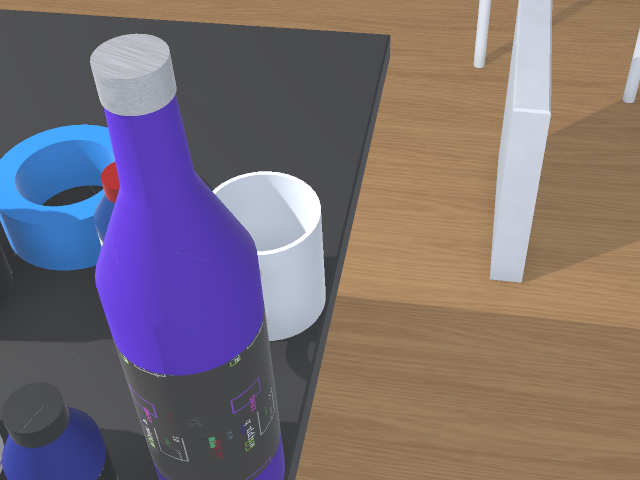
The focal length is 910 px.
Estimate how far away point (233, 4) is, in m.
2.596
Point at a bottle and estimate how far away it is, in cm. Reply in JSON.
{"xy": [181, 286], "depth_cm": 39.3}
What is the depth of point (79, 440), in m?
0.462
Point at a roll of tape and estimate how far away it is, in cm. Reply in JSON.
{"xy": [46, 178], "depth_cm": 72.8}
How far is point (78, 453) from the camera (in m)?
0.460
